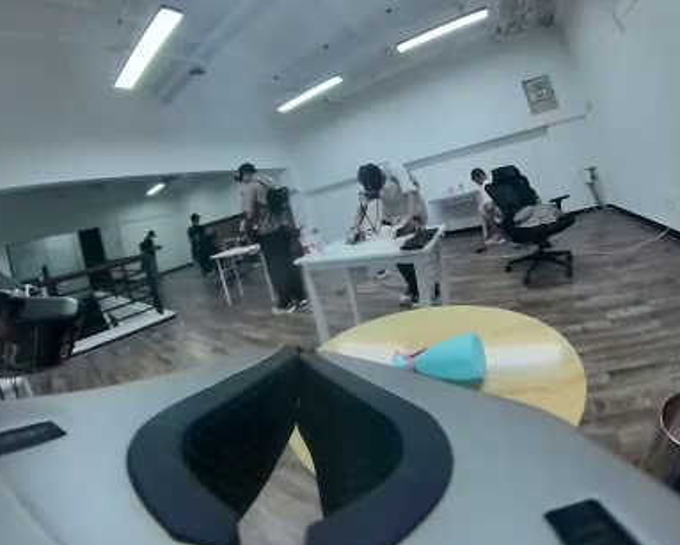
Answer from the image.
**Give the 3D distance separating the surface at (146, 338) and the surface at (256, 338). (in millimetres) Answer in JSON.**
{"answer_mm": 2077}

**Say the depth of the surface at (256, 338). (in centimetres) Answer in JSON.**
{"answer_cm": 329.4}

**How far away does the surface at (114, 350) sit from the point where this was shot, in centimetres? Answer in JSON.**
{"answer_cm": 332.5}

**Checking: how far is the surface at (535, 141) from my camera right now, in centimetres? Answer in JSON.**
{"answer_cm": 465.7}

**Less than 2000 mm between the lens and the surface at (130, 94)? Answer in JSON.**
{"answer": false}

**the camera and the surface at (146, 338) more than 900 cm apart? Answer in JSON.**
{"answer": false}

